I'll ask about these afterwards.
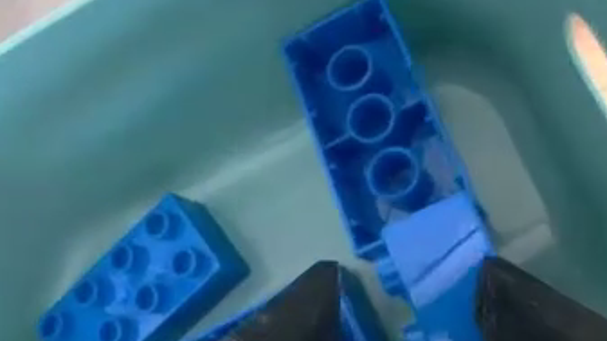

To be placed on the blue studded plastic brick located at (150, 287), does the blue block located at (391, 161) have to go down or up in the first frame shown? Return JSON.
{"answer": "down"}

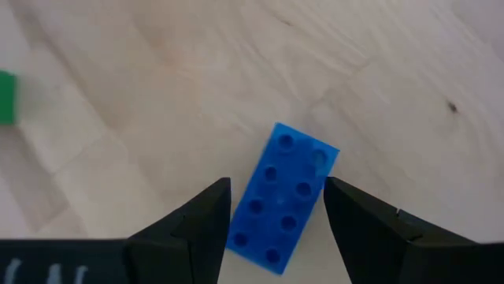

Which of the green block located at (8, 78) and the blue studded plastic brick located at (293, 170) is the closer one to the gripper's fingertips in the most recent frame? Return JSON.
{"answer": "blue studded plastic brick"}

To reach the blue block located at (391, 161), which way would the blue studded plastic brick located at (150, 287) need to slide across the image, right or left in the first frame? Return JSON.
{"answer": "right"}

